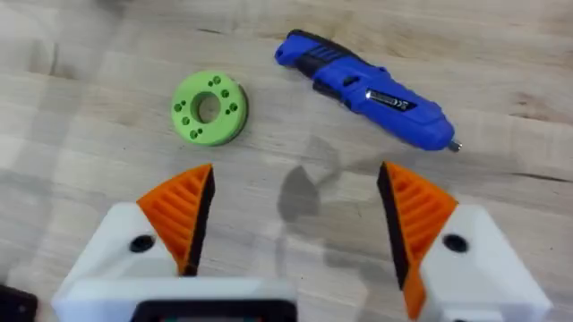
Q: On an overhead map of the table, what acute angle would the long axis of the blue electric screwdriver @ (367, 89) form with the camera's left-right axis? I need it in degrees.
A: 34 deg.
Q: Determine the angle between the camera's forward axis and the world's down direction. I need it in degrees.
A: 11 deg.
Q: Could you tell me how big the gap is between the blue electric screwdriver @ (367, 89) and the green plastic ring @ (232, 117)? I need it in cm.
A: 5 cm.
